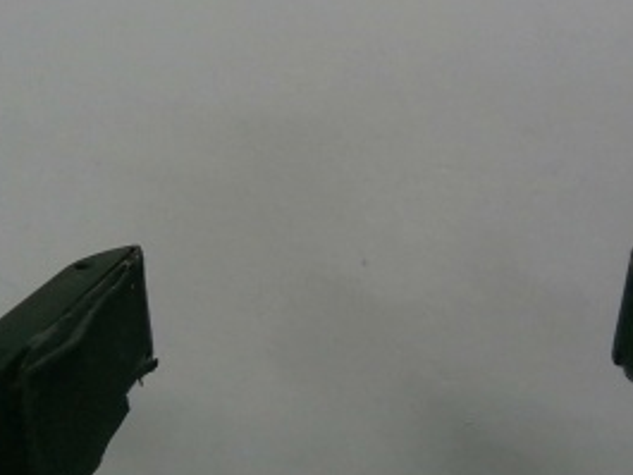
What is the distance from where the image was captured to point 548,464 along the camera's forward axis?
0.13 meters

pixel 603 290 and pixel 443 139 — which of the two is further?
pixel 443 139

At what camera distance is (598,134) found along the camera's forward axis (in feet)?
0.58

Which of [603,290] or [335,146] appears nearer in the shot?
[603,290]

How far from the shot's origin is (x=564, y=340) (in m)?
0.14

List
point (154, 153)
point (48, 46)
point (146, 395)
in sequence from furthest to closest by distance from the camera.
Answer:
point (48, 46) → point (154, 153) → point (146, 395)

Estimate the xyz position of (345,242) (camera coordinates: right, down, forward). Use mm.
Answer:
(9, 1, 157)

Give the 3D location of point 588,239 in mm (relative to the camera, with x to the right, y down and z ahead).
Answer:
(85, 1, 158)

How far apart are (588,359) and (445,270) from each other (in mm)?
46

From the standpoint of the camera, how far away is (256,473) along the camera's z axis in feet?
0.41

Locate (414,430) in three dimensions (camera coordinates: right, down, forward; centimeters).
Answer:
(2.5, 4.9, 13.1)

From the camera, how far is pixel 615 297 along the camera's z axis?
149 millimetres

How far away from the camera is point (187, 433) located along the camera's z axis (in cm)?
13.1

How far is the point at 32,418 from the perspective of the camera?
6.0cm

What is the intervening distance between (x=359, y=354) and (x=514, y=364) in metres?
0.04

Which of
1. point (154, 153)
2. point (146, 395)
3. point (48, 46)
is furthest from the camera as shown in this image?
point (48, 46)

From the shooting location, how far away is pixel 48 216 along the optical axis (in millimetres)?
161

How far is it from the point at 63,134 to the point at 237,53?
2.66 inches

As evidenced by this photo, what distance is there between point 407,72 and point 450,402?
118mm

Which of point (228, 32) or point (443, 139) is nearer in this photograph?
point (443, 139)

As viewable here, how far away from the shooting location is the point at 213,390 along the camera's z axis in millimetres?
136

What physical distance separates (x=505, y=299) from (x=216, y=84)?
122mm

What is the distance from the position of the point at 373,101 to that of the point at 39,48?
0.411 feet
